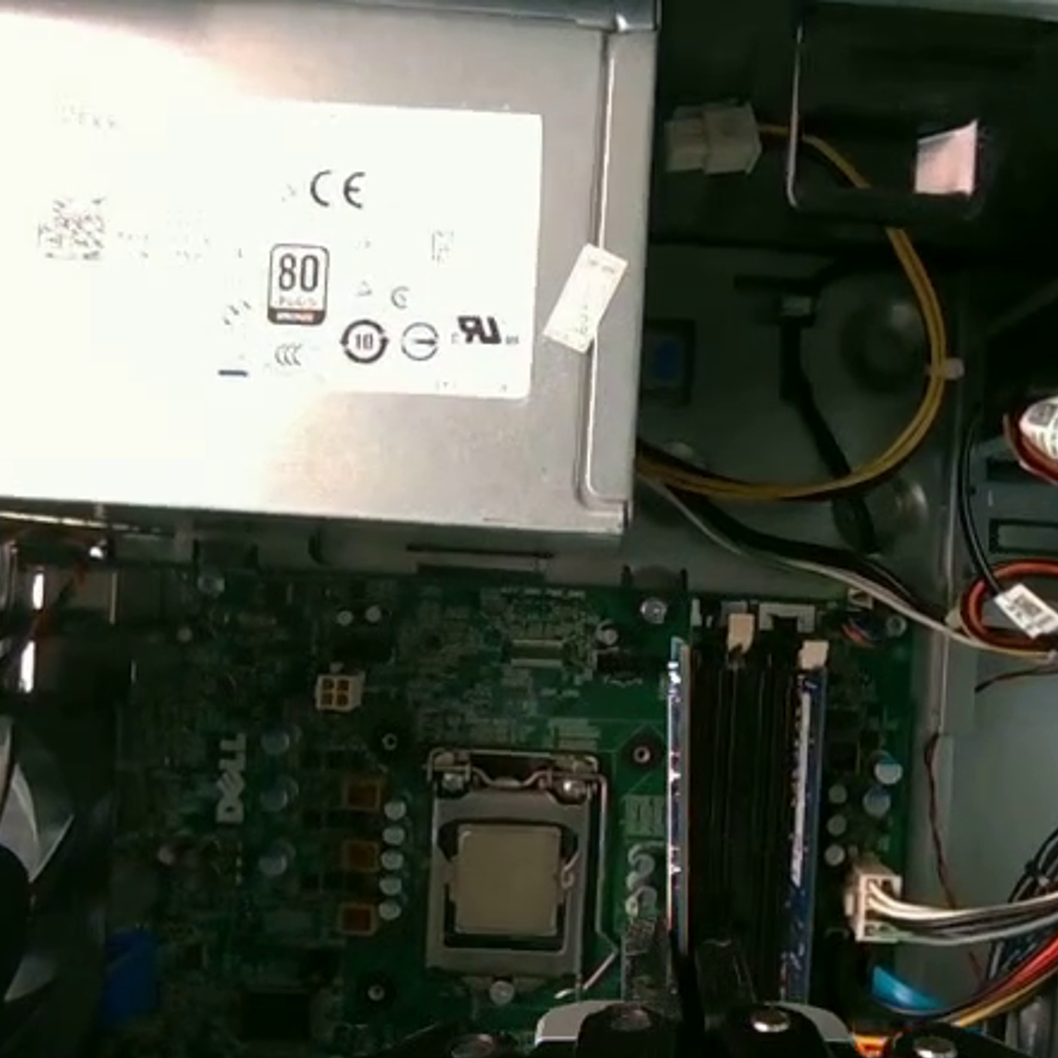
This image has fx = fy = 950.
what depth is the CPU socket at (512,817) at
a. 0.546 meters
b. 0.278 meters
b.
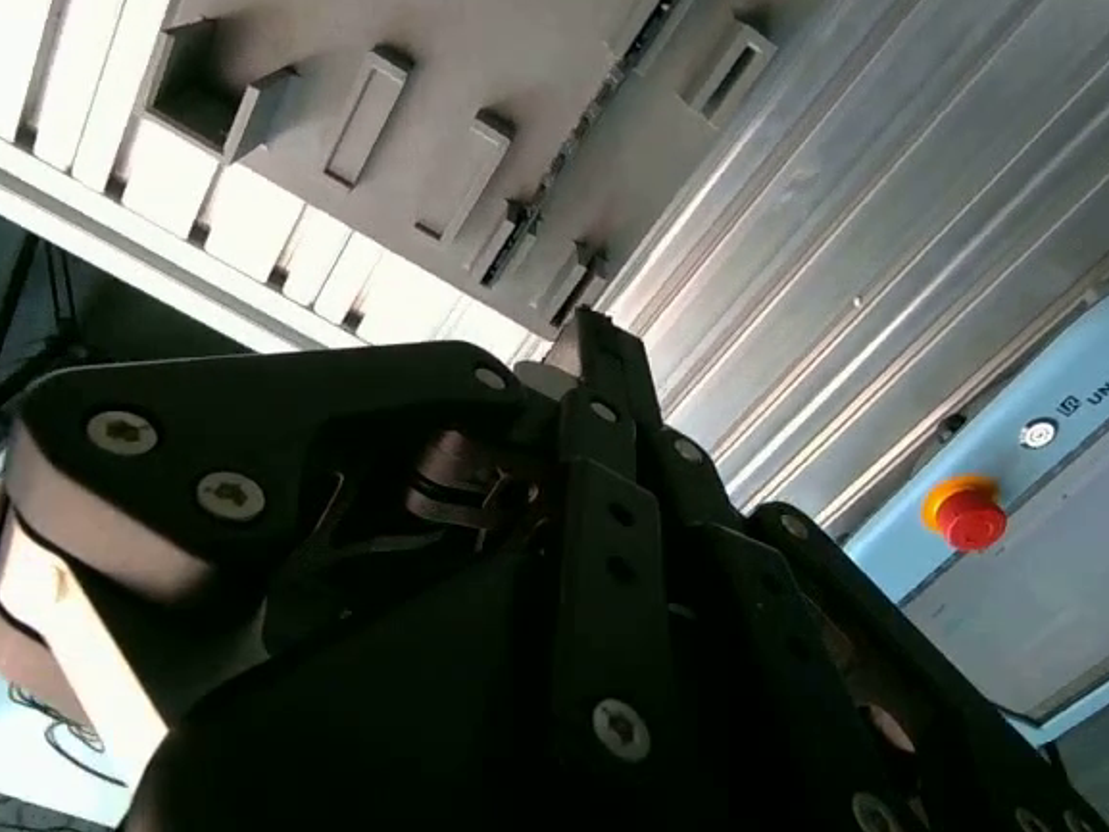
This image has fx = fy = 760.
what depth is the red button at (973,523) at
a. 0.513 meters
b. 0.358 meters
b.
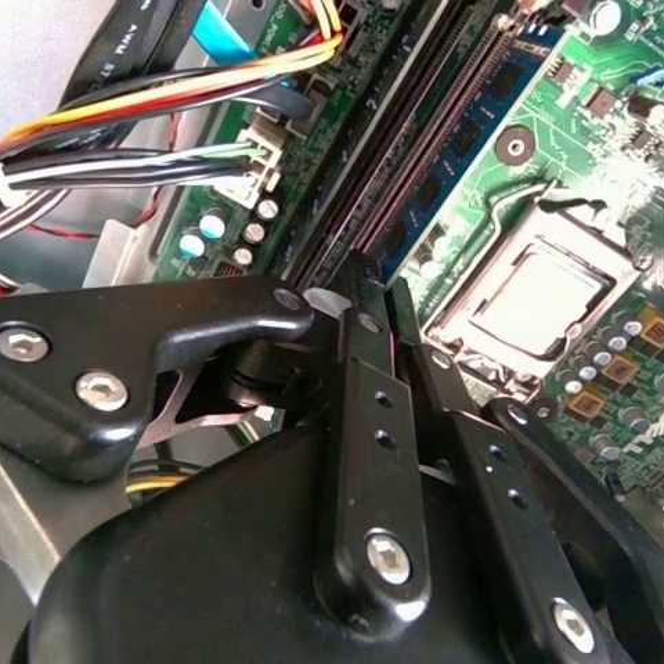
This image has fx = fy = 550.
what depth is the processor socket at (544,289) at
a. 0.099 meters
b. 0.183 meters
b.
